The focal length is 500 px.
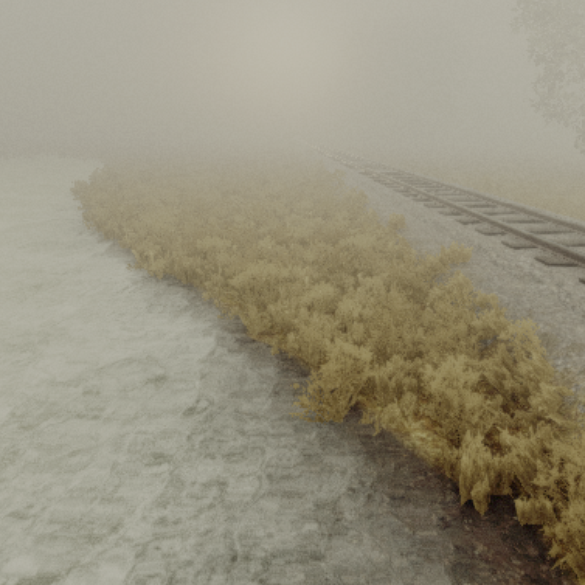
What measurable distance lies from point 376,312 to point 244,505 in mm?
3168

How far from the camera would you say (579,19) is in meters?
27.0

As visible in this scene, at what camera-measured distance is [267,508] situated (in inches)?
163

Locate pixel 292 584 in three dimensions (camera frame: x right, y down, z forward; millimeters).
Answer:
(34, 1872, 3474)

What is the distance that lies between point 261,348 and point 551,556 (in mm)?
4223

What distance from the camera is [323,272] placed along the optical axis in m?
8.44

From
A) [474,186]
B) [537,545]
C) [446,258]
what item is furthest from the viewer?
[474,186]

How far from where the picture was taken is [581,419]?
4.18 meters

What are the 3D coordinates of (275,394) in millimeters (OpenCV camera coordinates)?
(-143, 1084, 5629)

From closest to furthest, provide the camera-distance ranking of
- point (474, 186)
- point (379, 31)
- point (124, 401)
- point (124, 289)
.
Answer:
point (124, 401) → point (124, 289) → point (474, 186) → point (379, 31)

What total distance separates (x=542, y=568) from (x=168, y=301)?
6.74 meters

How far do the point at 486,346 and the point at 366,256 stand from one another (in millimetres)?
3464

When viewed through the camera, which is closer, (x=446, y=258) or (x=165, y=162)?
(x=446, y=258)

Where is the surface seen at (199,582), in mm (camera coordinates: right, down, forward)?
(-573, 1882, 3607)

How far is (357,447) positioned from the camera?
463 centimetres

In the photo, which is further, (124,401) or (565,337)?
(124,401)

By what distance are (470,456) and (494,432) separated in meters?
0.86

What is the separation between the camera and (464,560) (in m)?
3.40

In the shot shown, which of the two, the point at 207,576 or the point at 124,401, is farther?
the point at 124,401

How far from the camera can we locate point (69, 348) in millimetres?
7358

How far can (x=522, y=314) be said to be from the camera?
5.98 m

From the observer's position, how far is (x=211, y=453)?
4848 millimetres

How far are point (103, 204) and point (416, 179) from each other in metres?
12.0
